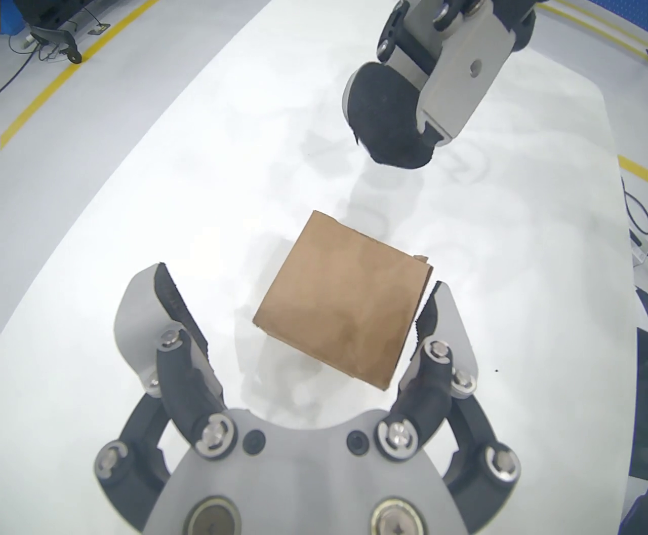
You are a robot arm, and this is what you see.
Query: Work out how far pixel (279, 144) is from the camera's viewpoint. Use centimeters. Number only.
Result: 27.2
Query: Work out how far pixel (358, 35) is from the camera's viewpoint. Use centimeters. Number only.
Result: 34.7
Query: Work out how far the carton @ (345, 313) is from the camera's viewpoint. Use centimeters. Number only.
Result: 14.3
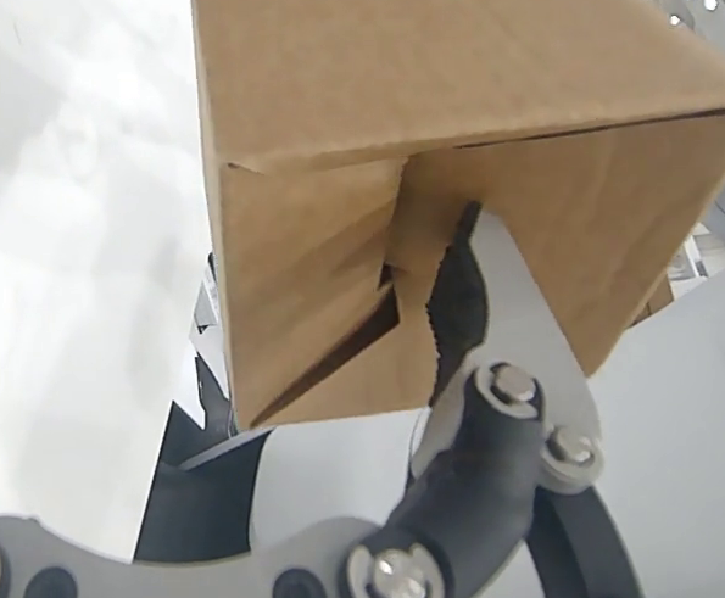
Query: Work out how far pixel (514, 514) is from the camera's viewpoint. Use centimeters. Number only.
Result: 7.9
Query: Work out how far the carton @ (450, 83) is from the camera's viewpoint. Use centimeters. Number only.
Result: 9.1
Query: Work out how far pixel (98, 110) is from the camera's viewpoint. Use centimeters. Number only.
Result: 41.9
